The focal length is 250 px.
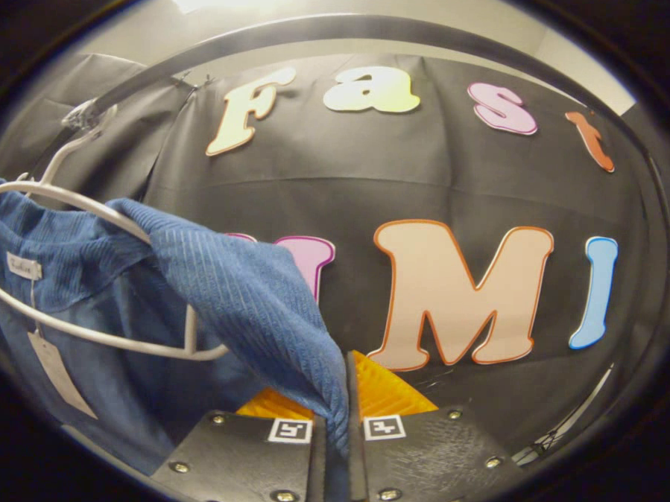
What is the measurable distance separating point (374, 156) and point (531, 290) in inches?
16.00

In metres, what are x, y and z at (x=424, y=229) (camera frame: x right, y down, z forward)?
(0.134, -0.036, 0.339)

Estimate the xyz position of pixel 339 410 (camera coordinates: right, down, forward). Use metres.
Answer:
(0.002, 0.070, 0.073)

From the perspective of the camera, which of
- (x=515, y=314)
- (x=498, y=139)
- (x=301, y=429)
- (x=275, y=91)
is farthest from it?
(x=275, y=91)

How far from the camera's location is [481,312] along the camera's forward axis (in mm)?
322

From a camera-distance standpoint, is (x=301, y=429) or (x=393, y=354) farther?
(x=393, y=354)

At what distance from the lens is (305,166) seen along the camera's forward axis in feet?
1.48

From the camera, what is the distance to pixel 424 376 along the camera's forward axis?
0.34 m

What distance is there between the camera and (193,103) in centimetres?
66.7

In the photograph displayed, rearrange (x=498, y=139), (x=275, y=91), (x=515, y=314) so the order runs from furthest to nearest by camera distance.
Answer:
(x=275, y=91) > (x=498, y=139) > (x=515, y=314)

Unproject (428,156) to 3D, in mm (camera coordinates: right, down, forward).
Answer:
(181, -208, 401)

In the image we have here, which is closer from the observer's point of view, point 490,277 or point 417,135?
point 490,277

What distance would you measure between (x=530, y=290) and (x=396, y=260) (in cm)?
25.9

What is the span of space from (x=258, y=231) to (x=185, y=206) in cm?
25.6

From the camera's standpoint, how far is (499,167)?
1.235 feet

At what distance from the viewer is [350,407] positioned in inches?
2.95

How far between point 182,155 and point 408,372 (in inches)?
33.70

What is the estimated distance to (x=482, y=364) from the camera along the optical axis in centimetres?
32.0

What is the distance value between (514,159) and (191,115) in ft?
3.38

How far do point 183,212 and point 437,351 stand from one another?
655 millimetres

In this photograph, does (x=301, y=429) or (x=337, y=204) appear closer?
(x=301, y=429)

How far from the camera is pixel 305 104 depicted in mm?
513

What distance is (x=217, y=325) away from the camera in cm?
8.1
